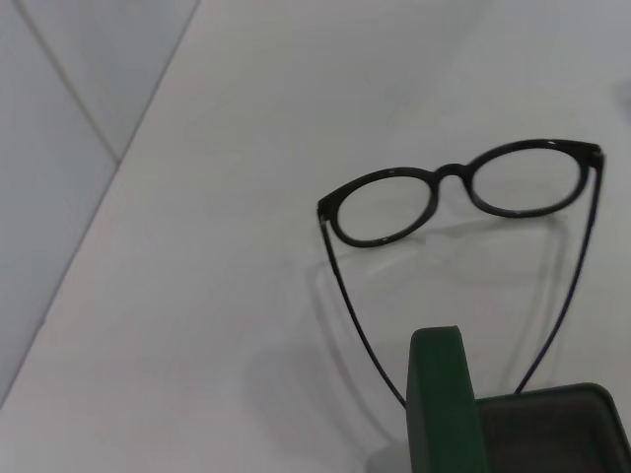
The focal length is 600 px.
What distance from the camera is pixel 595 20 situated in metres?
0.441

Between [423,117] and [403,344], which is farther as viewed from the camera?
[423,117]

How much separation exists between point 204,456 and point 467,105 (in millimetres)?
282

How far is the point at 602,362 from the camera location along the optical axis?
279 mm

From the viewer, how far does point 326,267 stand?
1.164ft

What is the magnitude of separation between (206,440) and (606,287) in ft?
0.703

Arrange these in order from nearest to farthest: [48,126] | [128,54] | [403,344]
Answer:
[403,344] → [48,126] → [128,54]

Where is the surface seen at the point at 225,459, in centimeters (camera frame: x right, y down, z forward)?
(-4.1, 10.7, 29.4)

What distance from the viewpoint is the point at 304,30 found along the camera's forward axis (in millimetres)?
533

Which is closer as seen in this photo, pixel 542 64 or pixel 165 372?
pixel 165 372

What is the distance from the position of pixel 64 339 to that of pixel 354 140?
9.01 inches

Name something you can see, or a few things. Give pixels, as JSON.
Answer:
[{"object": "case", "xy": [449, 404]}]

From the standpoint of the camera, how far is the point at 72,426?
0.326 meters

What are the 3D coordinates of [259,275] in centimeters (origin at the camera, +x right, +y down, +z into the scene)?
(-3.0, 2.2, 36.3)

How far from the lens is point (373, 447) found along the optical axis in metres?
0.280

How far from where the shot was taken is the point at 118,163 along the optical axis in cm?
45.9

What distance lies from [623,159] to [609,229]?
5.5cm

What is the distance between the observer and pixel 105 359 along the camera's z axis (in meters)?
0.350
